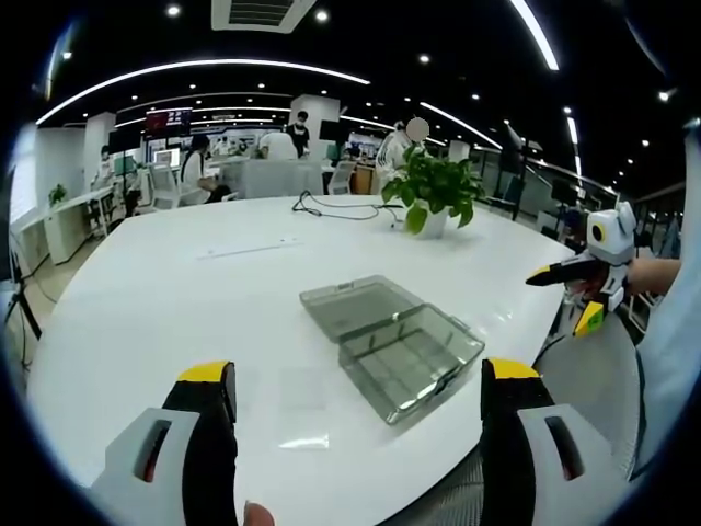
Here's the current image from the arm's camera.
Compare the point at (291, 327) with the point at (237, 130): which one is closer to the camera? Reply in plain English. The point at (291, 327) is nearer.
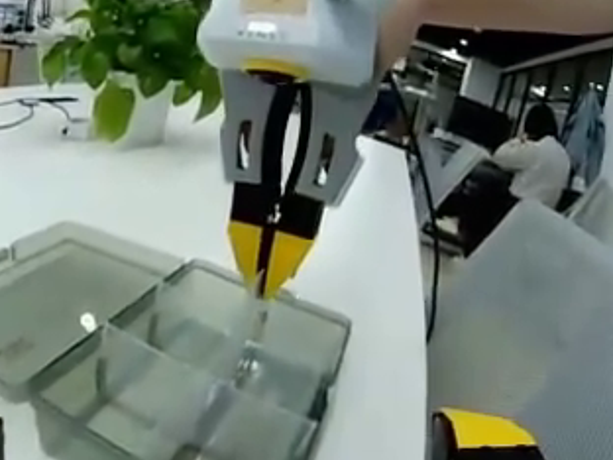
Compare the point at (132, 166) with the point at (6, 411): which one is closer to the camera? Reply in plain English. The point at (6, 411) is nearer.
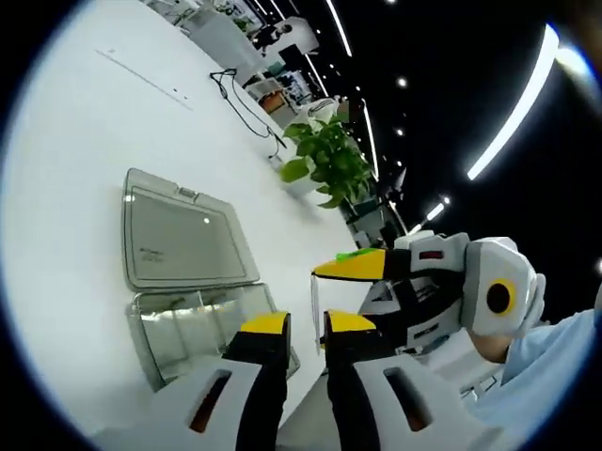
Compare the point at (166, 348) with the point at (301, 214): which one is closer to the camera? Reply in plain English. The point at (166, 348) is nearer.
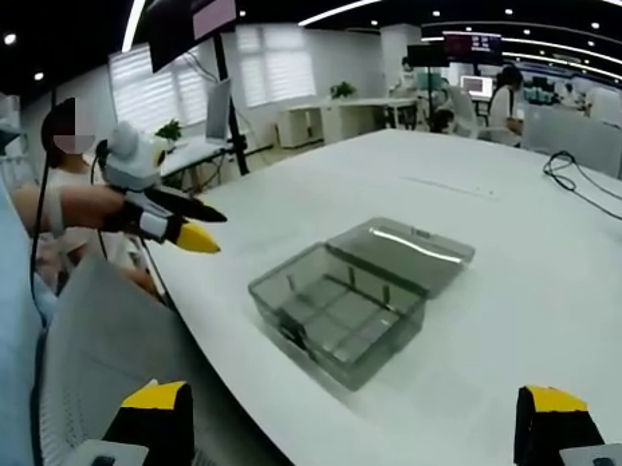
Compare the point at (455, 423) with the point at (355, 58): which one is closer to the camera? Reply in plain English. The point at (455, 423) is nearer.
